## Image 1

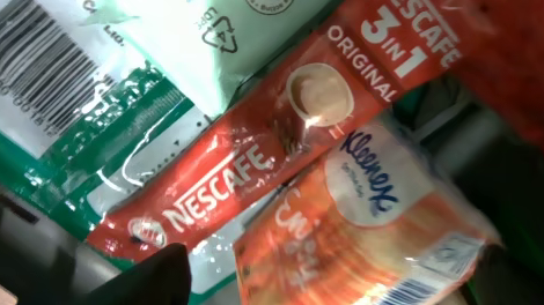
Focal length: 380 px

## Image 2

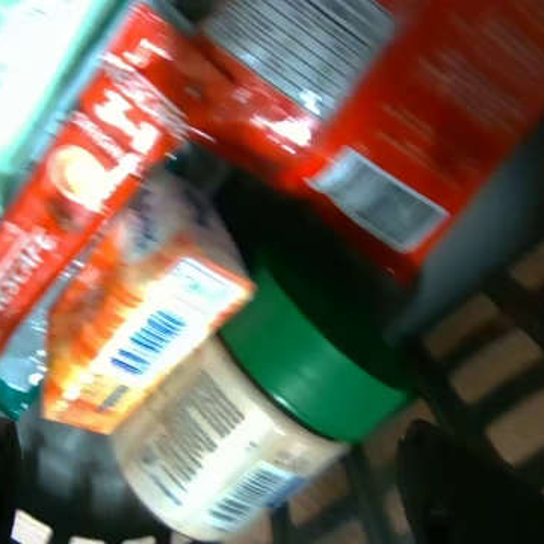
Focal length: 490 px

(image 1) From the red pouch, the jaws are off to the left as seen in the photo.
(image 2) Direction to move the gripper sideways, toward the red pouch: left.
